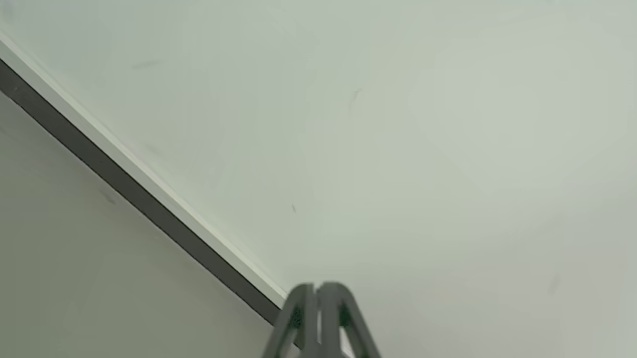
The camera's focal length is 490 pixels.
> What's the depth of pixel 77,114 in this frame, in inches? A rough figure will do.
27 inches
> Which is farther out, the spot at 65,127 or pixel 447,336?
pixel 447,336
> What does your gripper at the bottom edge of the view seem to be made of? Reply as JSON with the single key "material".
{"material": "plastic"}
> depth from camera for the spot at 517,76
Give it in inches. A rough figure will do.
24 inches
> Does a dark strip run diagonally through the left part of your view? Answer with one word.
Yes
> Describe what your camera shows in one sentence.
A pale, lightly marked surface fills most of the view, with a light edge and a dark diagonal strip separating it from a duller grey area at the lower left, and the tips of a grey gripper show at the bottom.
